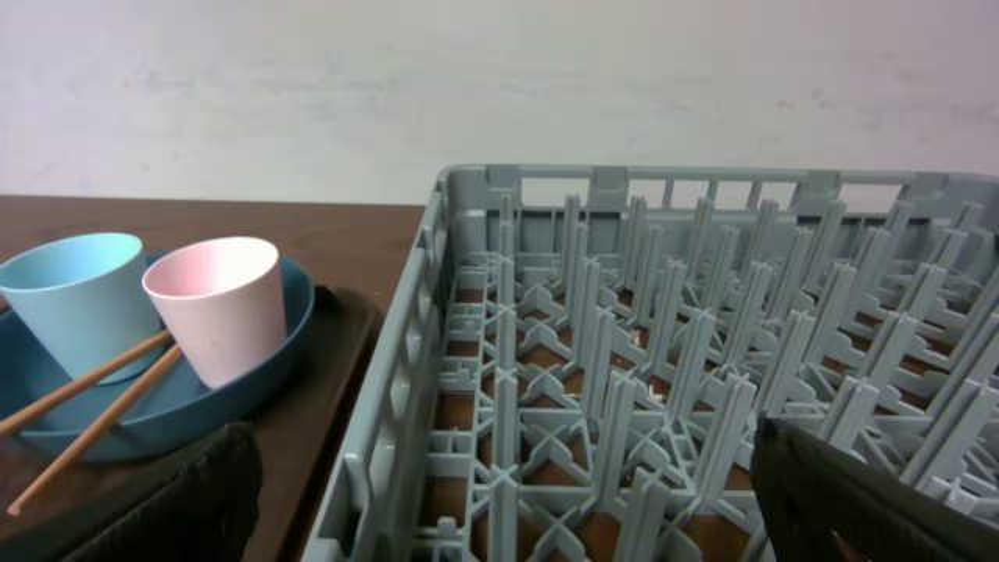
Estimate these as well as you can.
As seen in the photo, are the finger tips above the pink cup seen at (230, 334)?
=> No.
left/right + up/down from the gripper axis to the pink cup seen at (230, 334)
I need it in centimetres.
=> The alignment correction needed for the pink cup seen at (230, 334) in the tool frame is 15.8 cm left and 8.3 cm down.
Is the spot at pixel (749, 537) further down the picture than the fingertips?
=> Yes.
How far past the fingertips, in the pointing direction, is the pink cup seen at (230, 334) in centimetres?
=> The pink cup seen at (230, 334) is 18.5 cm ahead.
